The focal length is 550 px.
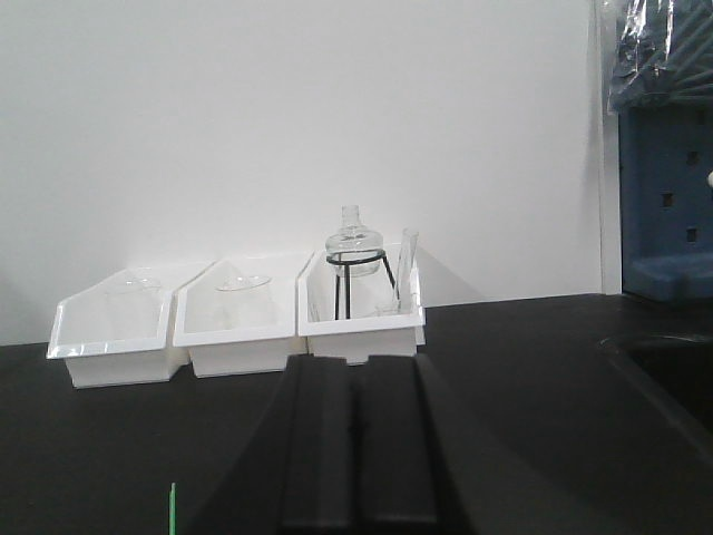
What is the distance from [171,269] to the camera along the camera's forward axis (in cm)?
90.0

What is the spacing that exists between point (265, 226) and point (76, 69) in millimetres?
373

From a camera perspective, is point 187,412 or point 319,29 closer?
point 187,412

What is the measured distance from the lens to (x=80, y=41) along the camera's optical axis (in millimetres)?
841

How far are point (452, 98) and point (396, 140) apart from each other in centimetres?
10.5

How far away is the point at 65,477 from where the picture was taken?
0.52 m

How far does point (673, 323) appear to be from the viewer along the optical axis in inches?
28.45

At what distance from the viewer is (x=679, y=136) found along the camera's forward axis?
0.80 m

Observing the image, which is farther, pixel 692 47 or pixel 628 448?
pixel 692 47

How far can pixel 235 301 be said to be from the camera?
2.360 feet

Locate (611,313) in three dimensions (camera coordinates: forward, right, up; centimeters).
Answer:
(77.7, 35.5, -8.9)

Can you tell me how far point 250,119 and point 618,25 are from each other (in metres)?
0.54

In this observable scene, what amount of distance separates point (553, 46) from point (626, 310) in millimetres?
397

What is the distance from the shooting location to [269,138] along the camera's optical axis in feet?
2.81

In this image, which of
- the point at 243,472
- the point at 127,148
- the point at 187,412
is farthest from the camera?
the point at 127,148

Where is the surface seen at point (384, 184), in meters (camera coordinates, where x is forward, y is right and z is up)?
(0.863, 0.043, 0.103)

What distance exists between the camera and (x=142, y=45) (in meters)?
0.84
